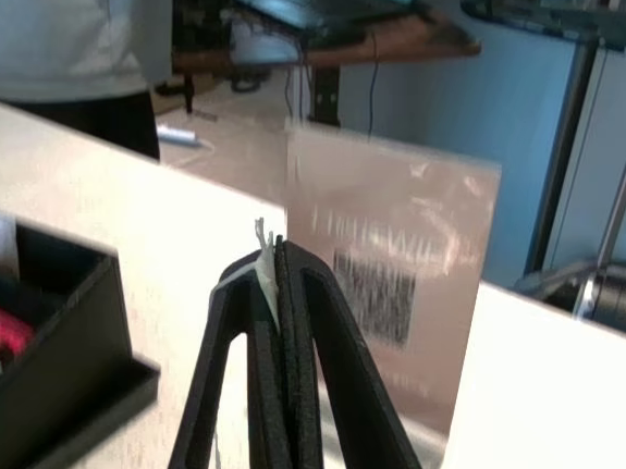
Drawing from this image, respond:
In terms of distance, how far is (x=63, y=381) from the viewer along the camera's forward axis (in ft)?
1.124

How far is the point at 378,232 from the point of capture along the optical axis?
0.335 meters

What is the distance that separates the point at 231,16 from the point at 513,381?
1.046 metres

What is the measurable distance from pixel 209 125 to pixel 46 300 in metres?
2.462

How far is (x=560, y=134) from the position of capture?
1.469 metres

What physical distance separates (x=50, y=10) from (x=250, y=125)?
5.990 feet

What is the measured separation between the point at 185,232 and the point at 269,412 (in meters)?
0.479

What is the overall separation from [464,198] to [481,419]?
5.74 inches

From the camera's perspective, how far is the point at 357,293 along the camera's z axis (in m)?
0.356

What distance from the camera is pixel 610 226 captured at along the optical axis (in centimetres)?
117.5

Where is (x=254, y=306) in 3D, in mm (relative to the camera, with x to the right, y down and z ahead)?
(-9, 11, 108)

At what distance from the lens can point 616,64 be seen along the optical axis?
1.398 m

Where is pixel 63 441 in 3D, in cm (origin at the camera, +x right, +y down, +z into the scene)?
(-13.3, 11.0, 35.4)

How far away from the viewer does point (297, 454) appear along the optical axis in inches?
3.35

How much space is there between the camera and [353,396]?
101mm

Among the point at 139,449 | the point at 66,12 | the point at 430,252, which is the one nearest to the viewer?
the point at 430,252

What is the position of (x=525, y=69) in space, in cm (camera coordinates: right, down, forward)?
(40.4, -31.7, 146.6)

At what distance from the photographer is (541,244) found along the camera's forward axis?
63.00 inches

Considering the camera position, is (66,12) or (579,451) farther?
(66,12)

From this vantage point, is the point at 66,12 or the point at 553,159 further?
the point at 553,159

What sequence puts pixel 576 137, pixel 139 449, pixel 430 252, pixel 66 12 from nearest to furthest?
pixel 430 252
pixel 139 449
pixel 66 12
pixel 576 137

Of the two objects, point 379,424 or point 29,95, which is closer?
point 379,424

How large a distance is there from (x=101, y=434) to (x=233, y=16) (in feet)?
3.516
